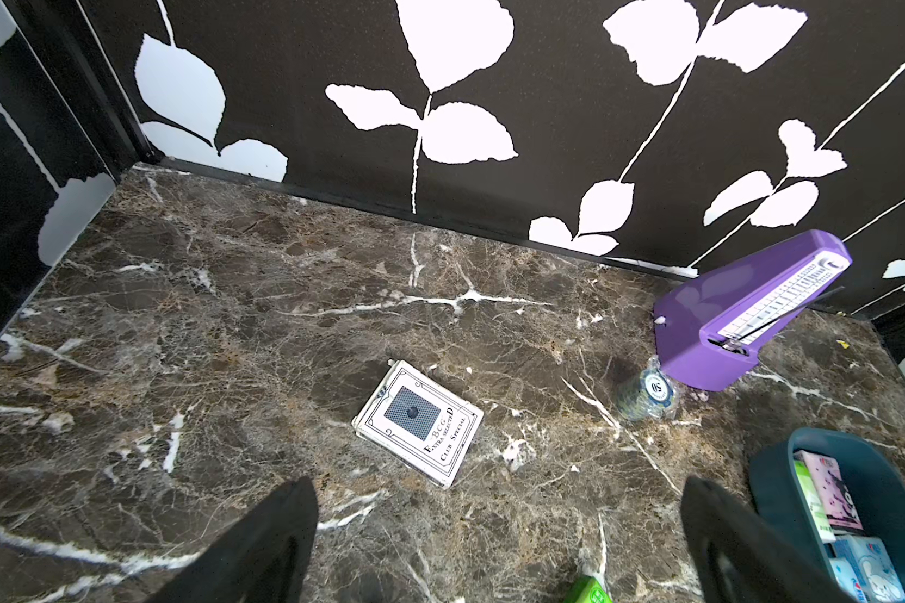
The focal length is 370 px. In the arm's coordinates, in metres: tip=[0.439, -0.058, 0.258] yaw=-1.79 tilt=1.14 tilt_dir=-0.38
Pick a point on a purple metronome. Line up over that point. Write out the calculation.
Purple metronome: pixel (723, 314)
Going straight down, the gripper lands at: (402, 555)
Offset right in the image ≈ 0.298 m
Offset up in the image ≈ 0.200 m
Image right, in the arm's axes = (cos(yaw), sin(yaw)) = (cos(-1.79), sin(-1.79)) = (-0.217, -0.976)
Image up, in the arm's axes = (-sin(yaw), cos(yaw)) = (0.976, -0.217)
Move = offset right * image right + offset up * image up = 0.298 * (-0.217, -0.976) + 0.200 * (0.976, -0.217) = (0.131, -0.334) m
Target = tip + move = (0.439, -0.058) + (0.131, -0.334) = (0.570, -0.392) m
Distance to move = sqrt(0.131^2 + (-0.334)^2) = 0.359 m
Lined up before moving (within 0.02 m)? 0.359 >= 0.02, so no
